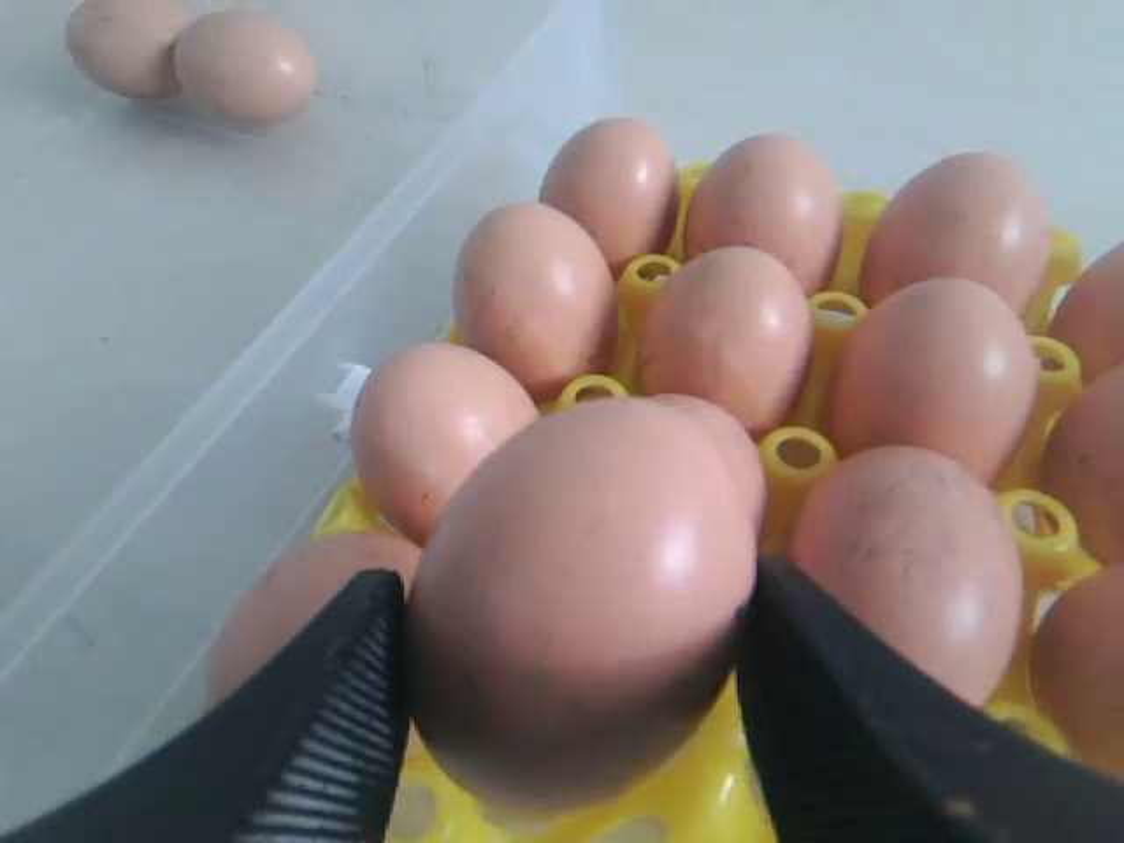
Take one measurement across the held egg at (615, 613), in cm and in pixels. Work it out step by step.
True size ≈ 3.9 cm
Opposite edges: (422, 560), (732, 645)
Apparent size = √((732 − 422)² + (645 − 560)²) = 321 px
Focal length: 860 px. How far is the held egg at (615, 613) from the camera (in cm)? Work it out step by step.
Distance from the camera = focal length × true size / apparent size = 860 × 3.9 / 321 = 10.4 cm
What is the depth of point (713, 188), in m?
0.230
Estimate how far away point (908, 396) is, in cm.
18.2
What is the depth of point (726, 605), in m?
0.102
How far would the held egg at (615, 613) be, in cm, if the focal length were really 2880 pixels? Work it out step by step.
Distance from the camera = focal length × true size / apparent size = 2880 × 3.9 / 321 = 35.0 cm
